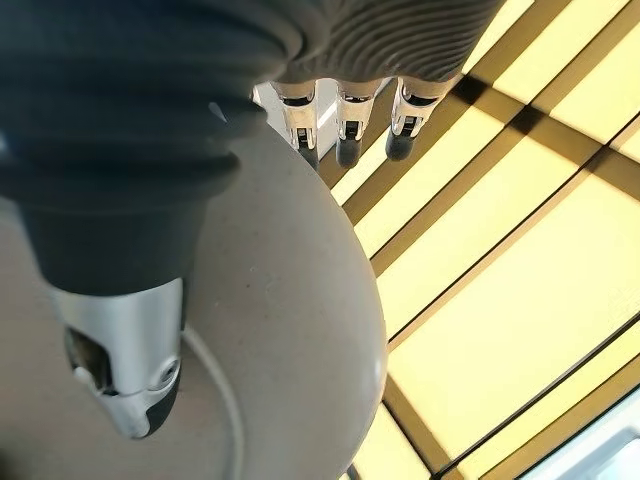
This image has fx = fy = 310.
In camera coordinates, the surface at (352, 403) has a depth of 12.9cm.
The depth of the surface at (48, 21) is 4.3cm.
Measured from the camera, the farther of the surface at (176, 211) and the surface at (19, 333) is the surface at (19, 333).
